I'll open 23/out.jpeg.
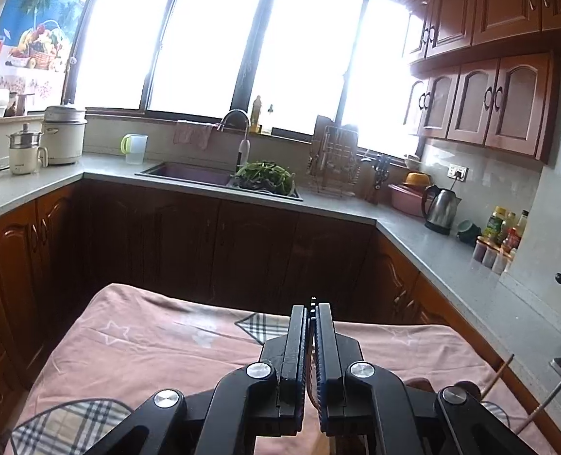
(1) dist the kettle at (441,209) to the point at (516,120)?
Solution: 0.65 m
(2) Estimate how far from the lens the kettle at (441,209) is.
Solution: 1.36 m
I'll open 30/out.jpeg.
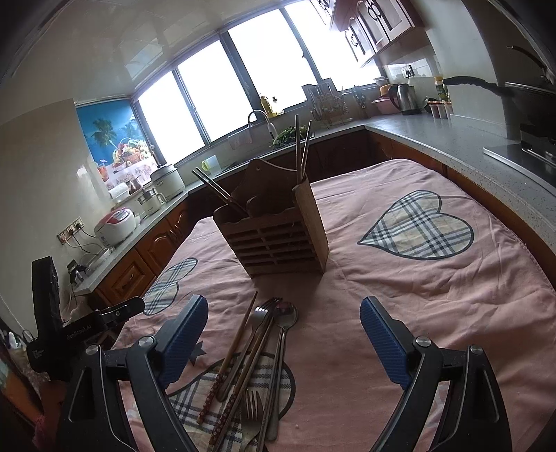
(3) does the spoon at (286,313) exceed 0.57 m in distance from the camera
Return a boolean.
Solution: false
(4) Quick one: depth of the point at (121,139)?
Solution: 1.63 m
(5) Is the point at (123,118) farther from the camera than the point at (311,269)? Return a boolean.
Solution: true
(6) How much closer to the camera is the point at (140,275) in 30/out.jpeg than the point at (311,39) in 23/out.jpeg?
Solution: 0.70 m
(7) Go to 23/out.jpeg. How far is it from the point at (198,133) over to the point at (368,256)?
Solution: 1.19 m
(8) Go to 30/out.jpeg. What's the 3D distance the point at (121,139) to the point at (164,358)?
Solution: 2.56 m
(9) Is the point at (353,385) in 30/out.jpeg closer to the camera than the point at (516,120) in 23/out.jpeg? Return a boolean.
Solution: true
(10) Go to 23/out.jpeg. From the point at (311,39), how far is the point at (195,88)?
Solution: 0.84 m
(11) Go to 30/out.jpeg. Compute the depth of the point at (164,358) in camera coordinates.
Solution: 0.06 m
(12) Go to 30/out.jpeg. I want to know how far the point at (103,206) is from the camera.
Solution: 1.30 m
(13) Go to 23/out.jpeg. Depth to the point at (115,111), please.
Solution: 1.75 m
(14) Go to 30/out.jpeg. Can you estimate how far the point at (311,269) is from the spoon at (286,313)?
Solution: 0.08 m
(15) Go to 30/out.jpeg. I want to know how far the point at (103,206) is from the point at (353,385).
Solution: 1.96 m
